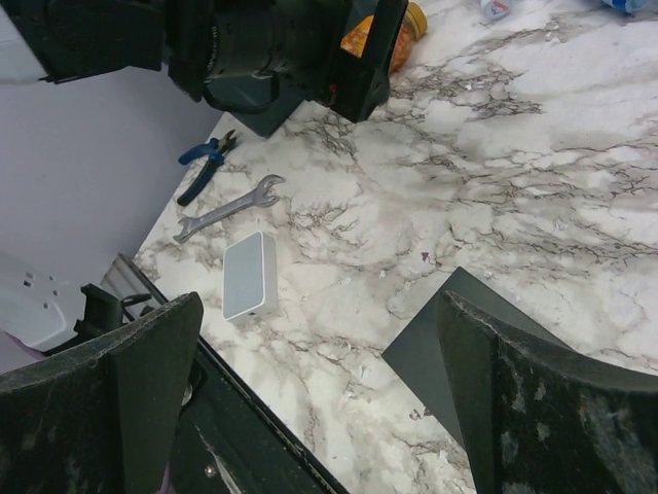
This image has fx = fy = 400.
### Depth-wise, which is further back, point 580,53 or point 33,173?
Point 33,173

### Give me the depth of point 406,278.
About 15.0 inches

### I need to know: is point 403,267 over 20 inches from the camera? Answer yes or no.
No

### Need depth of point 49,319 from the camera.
About 15.7 inches

